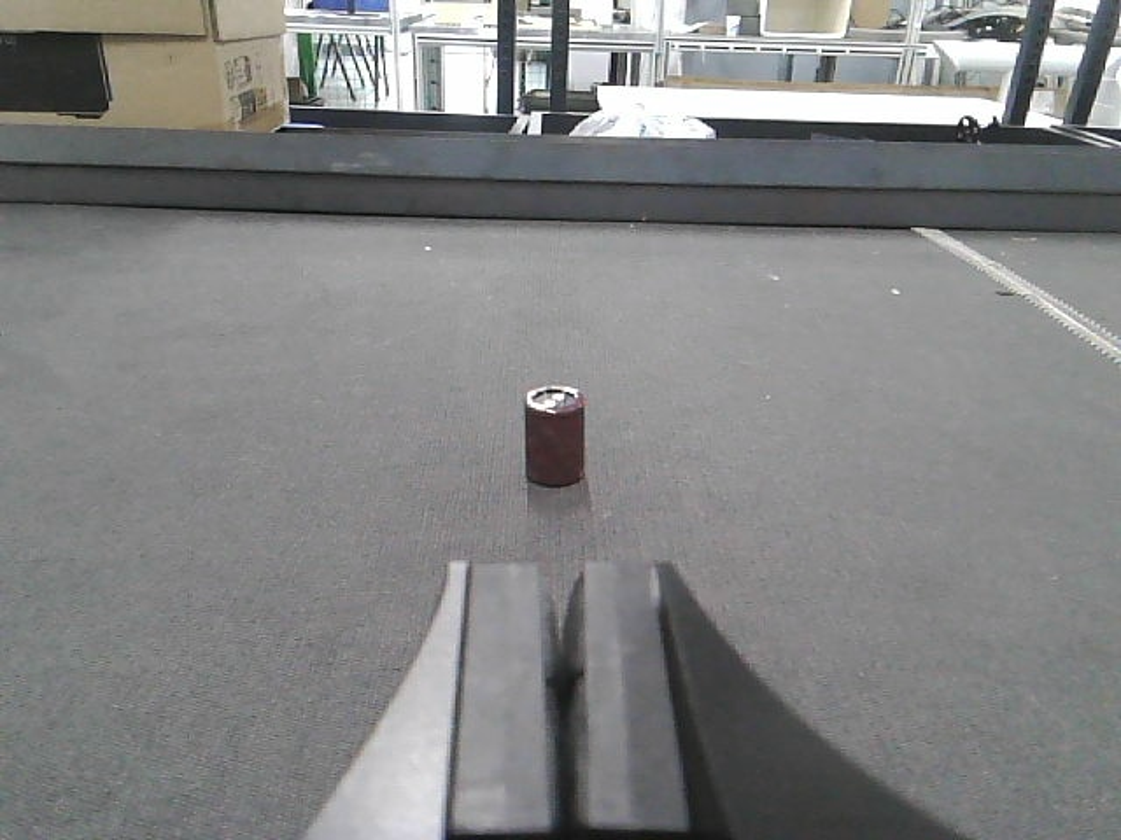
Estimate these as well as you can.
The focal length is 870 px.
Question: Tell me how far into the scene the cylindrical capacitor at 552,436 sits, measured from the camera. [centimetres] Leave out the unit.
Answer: 42.1

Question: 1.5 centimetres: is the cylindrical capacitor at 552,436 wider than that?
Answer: Yep.

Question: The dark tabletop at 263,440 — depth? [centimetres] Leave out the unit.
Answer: 46.6

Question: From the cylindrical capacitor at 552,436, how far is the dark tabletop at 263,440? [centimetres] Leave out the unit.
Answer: 16.1

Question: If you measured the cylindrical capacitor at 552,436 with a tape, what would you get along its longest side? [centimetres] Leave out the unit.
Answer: 5.1

